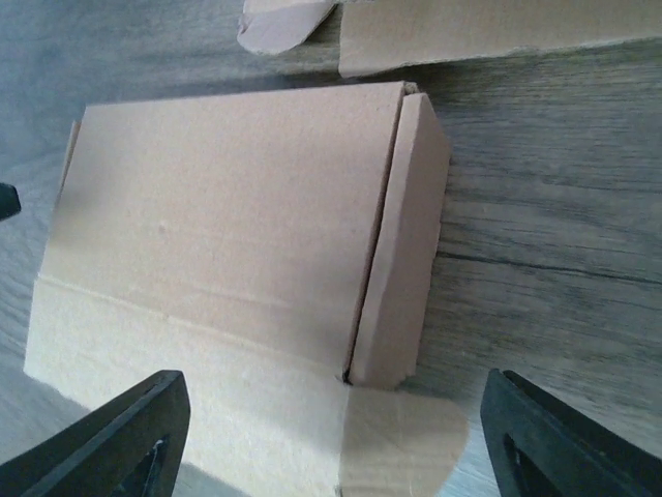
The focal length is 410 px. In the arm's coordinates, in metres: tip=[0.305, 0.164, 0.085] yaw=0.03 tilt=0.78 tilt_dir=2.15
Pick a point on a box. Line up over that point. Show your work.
Box: at (242, 242)
Where the gripper would land: (376, 382)
Offset right in the picture ≈ -0.046 m
Offset up in the picture ≈ 0.044 m
Picture right, in the arm's axes = (cos(yaw), sin(yaw)) = (cos(0.03), sin(0.03)) = (1.000, 0.030)
Picture up, in the arm's axes = (-sin(yaw), cos(yaw)) = (-0.030, 1.000)
Move = offset right * picture right + offset up * picture up = -0.046 * (1.000, 0.030) + 0.044 * (-0.030, 1.000) = (-0.047, 0.043) m
Target = tip + move = (0.305, 0.164) + (-0.047, 0.043) = (0.258, 0.207) m
Distance to move = sqrt((-0.047)^2 + 0.043^2) = 0.064 m
Already lined up (within 0.02 m)? 0.064 >= 0.02, so no
